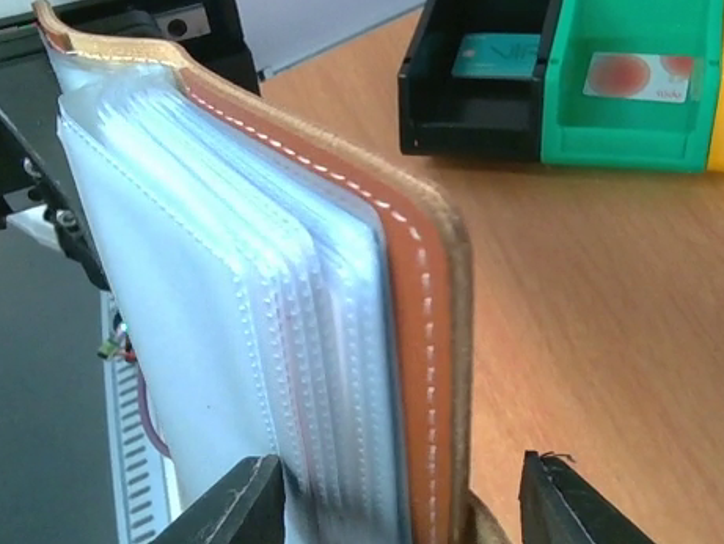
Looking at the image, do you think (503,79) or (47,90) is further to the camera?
(503,79)

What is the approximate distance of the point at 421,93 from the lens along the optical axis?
1.738 feet

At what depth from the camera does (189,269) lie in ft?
0.277

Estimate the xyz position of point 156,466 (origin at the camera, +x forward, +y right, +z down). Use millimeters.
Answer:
(481, -157, 148)

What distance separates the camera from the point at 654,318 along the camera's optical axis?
1.385ft

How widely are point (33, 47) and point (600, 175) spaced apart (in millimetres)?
430

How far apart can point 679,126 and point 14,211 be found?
47.8cm

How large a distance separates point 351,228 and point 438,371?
20mm

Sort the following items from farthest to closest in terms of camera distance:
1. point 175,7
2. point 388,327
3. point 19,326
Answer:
point 19,326
point 175,7
point 388,327

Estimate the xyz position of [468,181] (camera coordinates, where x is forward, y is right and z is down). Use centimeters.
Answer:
(53.0, 9.3, -7.8)

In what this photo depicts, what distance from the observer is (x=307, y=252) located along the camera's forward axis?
73 mm

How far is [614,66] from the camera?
539mm

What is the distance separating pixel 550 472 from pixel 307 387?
1.36 inches

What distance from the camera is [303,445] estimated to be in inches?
3.45

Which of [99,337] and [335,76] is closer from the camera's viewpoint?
[99,337]

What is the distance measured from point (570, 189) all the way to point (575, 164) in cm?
2.5

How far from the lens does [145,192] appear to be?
0.279ft

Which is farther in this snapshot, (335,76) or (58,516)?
(335,76)

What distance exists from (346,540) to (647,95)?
1.722 ft

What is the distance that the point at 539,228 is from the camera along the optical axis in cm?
48.6

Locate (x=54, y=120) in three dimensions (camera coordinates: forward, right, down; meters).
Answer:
(0.162, -0.079, -0.039)

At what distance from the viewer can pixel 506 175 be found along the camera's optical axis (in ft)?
1.713

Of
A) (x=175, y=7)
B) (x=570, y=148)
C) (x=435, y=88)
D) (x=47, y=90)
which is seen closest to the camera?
(x=47, y=90)
